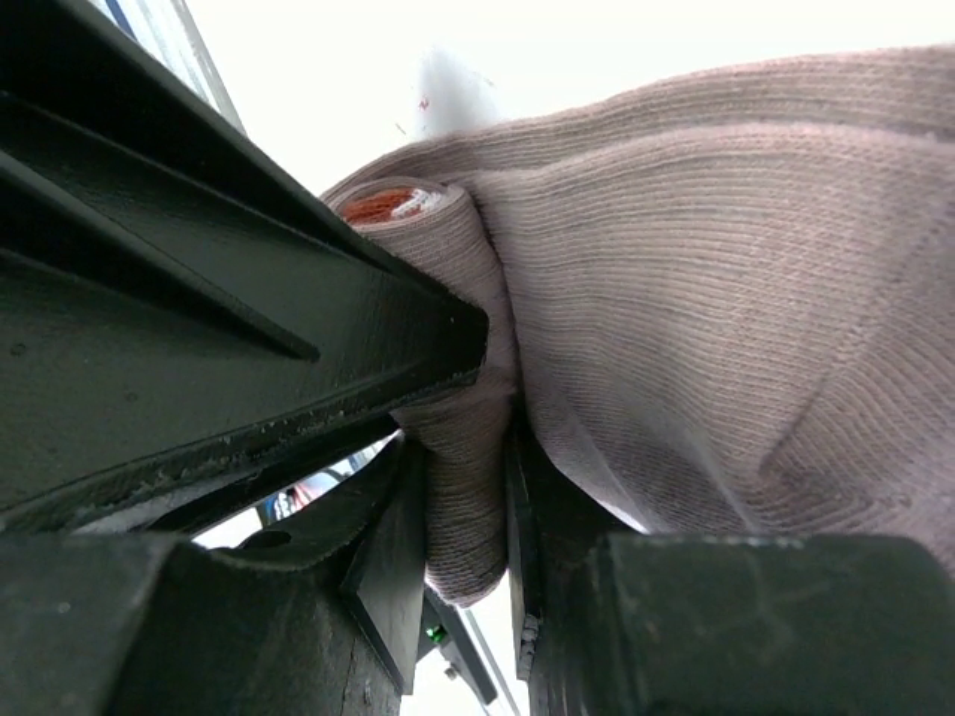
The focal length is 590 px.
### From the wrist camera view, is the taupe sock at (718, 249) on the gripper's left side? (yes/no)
No.

